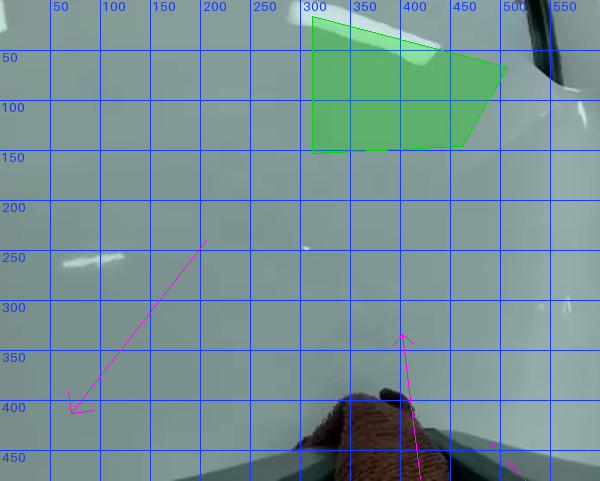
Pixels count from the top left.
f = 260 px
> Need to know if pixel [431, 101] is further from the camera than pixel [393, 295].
Yes
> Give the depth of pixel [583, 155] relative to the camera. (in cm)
Pixel [583, 155] sits about 16.5 cm away.
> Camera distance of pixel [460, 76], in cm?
Its depth is about 16.2 cm.
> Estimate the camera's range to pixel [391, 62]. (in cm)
The camera is 15.1 cm from pixel [391, 62].
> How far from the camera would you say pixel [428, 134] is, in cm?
Depth: 14.2 cm.
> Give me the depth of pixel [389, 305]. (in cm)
About 11.5 cm from the camera.
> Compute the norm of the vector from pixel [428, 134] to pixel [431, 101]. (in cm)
Around 2.8 cm.
